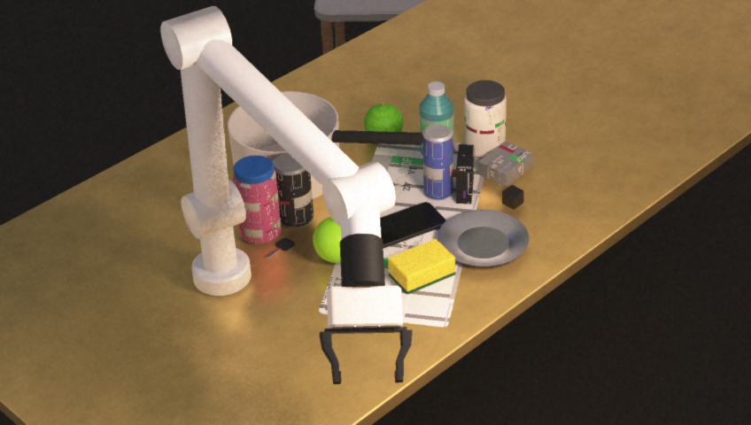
1. Measure the can at (437, 162) to the box at (505, 164), straight line.
A: 0.31 m B: 1.23 m C: 0.15 m D: 0.61 m
C
2. Report the point-to-point distance between the key at (282, 246) and point (435, 186).
A: 0.05 m B: 0.29 m C: 0.16 m D: 0.09 m
B
3. At what distance from the camera does the key at (282, 246) appear?
A: 3.96 m B: 1.49 m C: 2.43 m D: 6.46 m
C
